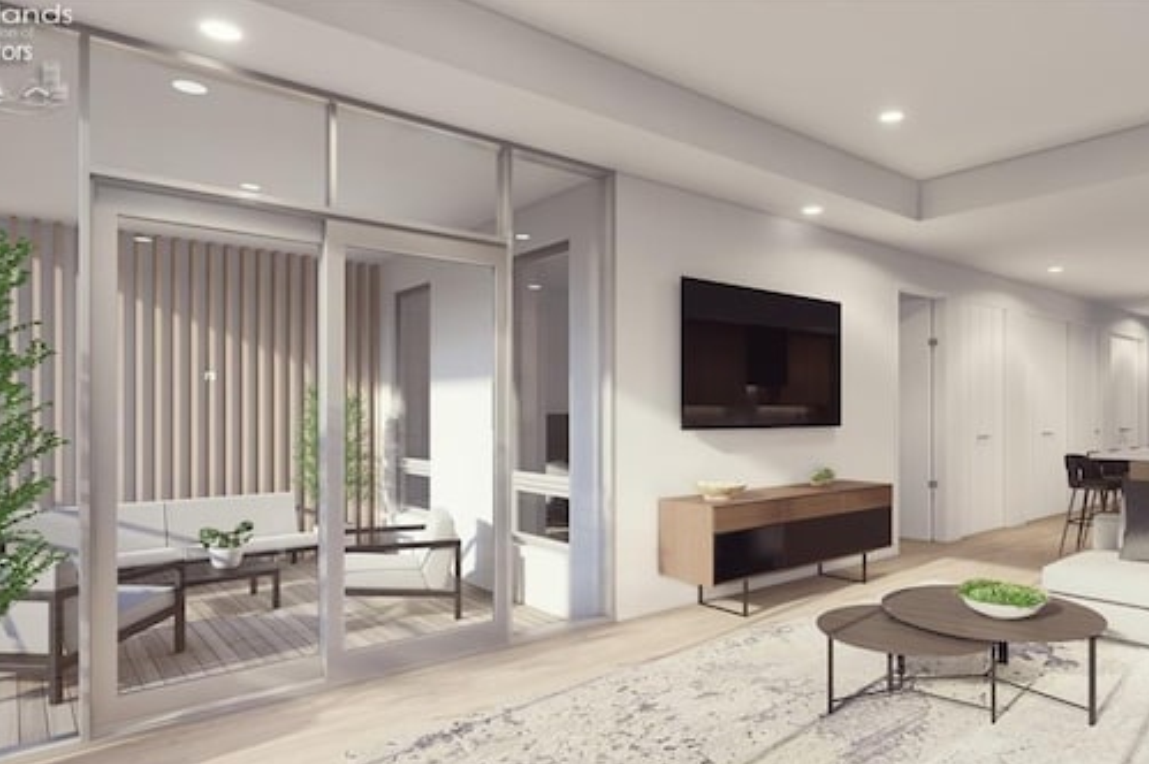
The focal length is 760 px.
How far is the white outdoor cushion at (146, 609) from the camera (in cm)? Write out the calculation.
Edge pixels: (117, 604), (175, 604)
Actual span ≈ 23.9 cm
Span in pixels = 175 - 117 = 58 px
Depth = focal length × actual span / span in pixels = 760 × 23.9 / 58 = 313.2 cm
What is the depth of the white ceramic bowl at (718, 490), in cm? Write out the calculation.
Edge pixels: (697, 488), (746, 489)
Actual span ≈ 29.3 cm
Span in pixels = √((746 - 697)² + (489 - 488)²) = 49 px
Depth = focal length × actual span / span in pixels = 760 × 29.3 / 49 = 454.4 cm
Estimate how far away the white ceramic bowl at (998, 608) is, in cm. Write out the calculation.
Edge pixels: (961, 600), (1045, 606)
Actual span ≈ 32.0 cm
Span in pixels = √((1045 - 961)² + (606 - 600)²) = 84 px
Depth = focal length × actual span / span in pixels = 760 × 32.0 / 84 = 289.5 cm
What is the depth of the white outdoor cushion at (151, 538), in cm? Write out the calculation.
Edge pixels: (146, 501), (146, 565)
Actual span ≈ 27.8 cm
Span in pixels = 565 - 501 = 64 px
Depth = focal length × actual span / span in pixels = 760 × 27.8 / 64 = 330.1 cm
